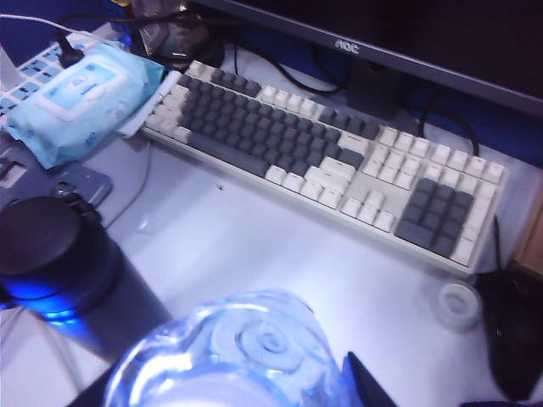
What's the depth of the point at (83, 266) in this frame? Its depth is about 22.0 cm.
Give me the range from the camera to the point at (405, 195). Roughly 43.4 cm.
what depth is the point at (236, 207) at It's 47.8 cm away.
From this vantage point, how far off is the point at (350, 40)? Looks like 36.5 cm.
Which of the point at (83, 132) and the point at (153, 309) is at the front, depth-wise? Should be the point at (153, 309).
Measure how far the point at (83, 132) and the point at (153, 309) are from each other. About 31.5 cm, straight-line.
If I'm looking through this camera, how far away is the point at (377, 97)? Looks like 51.7 cm.
